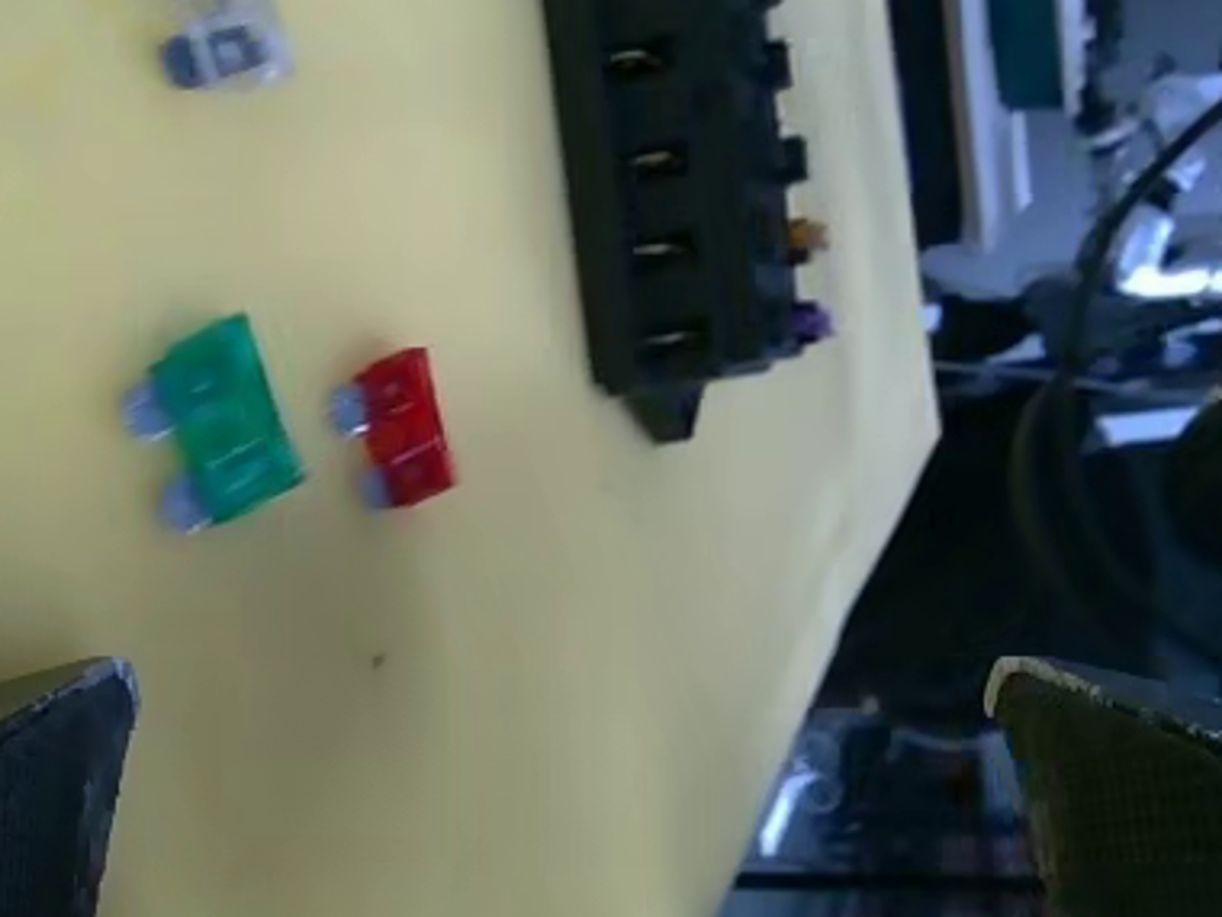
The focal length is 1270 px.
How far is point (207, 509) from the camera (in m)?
0.121
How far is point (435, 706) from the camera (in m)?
0.158
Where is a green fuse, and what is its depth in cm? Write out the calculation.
Pixel: (207, 397)
Endpoints: (177, 343), (241, 515)
Apparent span = √((241 − 177)² + (515 − 343)²) = 184 px
True span ≈ 1.8 cm
Distance from the camera = focal length × true span / apparent span = 1270 × 1.8 / 184 = 12.4 cm
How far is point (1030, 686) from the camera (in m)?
0.100
